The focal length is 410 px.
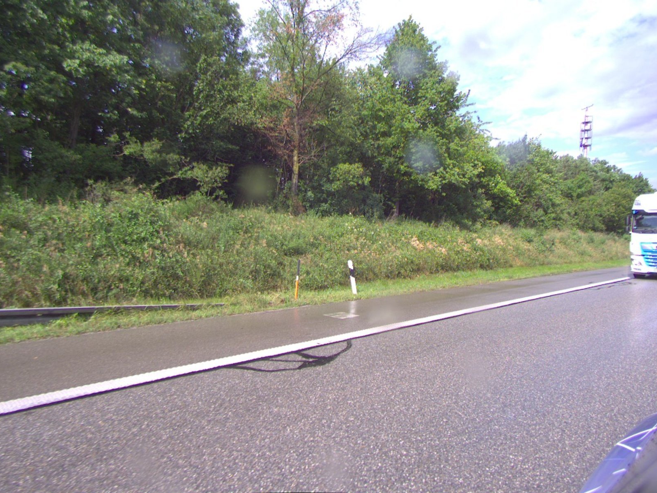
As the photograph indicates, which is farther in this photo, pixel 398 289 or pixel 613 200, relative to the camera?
pixel 613 200

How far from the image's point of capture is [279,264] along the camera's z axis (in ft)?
46.2

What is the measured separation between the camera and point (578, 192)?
192ft

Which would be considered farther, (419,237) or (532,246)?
(532,246)

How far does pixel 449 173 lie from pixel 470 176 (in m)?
5.77

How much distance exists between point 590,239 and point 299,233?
3945 cm

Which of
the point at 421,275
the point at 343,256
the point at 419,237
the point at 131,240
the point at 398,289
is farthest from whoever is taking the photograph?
the point at 419,237

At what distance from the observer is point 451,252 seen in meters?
21.0

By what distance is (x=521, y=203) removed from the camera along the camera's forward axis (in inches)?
1484

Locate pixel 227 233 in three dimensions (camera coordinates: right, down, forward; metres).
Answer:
(-3.23, -0.41, 12.85)

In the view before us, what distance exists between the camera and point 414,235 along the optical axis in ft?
68.6

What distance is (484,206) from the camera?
30938 mm

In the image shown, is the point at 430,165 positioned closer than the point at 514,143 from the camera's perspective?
Yes

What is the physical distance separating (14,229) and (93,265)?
6.68 feet

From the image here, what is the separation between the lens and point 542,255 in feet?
96.6

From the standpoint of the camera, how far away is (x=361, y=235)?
745 inches

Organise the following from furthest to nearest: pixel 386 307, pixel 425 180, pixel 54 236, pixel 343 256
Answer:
1. pixel 425 180
2. pixel 343 256
3. pixel 54 236
4. pixel 386 307

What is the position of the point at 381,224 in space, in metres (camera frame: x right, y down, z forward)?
(2.75, -1.11, 21.61)

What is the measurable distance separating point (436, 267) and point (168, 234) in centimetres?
1261

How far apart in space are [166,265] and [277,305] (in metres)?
3.64

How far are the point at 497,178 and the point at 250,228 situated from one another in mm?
26578

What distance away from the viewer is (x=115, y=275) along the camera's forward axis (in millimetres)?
10029

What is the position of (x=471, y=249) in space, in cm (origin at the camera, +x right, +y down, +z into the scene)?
(781, 13, 2299)
